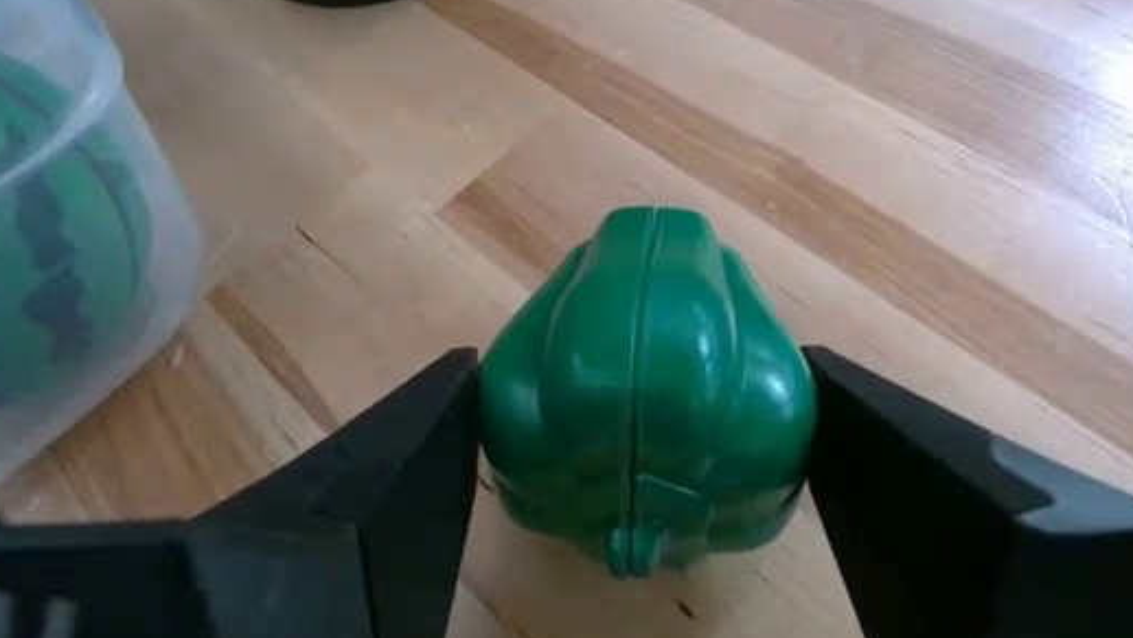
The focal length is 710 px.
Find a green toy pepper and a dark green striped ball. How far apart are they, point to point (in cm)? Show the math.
Green toy pepper: pixel (645, 369), depth ~ 8.5 cm
Dark green striped ball: pixel (3, 303), depth ~ 10.1 cm
Gap across the image ~ 9.1 cm
Depth gap = 10.1 - 8.5 = 1.6 cm
Total distance = sqrt(gap across the image**2 + depth gap**2) = sqrt(9.1**2 + 1.6**2) = 9.2 cm
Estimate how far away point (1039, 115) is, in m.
0.16
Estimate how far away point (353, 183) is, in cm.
16.4
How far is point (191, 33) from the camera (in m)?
0.20
